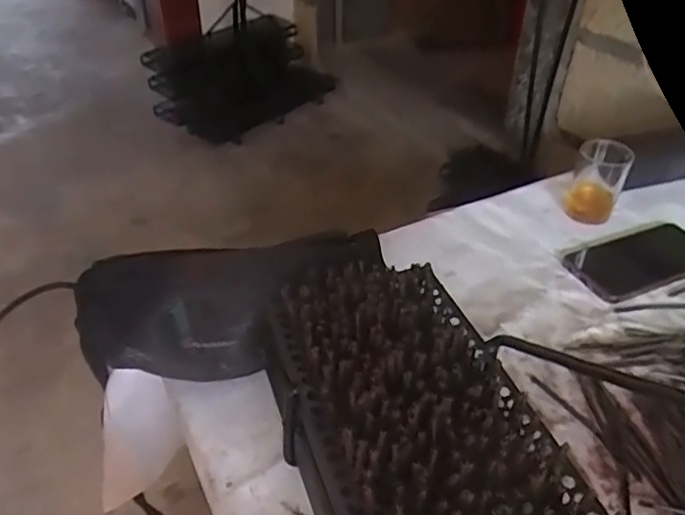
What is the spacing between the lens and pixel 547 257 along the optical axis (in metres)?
0.664

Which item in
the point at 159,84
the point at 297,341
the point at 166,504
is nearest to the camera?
the point at 297,341

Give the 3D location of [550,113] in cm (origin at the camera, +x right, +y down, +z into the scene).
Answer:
(51.0, -35.2, 149.4)

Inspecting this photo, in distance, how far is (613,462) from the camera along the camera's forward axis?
18.24 inches

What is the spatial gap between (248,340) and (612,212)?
48.5cm

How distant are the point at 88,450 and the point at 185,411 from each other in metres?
0.791

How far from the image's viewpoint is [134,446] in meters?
0.636

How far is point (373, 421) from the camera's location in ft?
1.138

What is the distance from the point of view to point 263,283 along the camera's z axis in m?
0.580

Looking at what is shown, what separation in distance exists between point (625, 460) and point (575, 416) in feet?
0.165

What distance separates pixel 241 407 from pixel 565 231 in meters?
0.441

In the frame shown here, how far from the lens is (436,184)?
1783mm

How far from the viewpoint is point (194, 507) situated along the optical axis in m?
1.065

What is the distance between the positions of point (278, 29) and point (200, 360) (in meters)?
2.444

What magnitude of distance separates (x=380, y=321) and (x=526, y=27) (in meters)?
1.429

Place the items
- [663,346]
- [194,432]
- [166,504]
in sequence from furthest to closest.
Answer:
[166,504] > [663,346] > [194,432]

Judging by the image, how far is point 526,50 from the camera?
1596 mm

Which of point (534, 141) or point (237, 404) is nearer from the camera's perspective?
point (237, 404)

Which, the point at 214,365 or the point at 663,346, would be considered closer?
the point at 214,365

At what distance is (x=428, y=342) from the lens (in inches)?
15.70

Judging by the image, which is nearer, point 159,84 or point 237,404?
point 237,404

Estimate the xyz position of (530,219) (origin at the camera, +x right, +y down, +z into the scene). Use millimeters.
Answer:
(223, -45, 724)

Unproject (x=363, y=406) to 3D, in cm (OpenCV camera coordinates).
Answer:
(1.2, 8.8, 35.8)
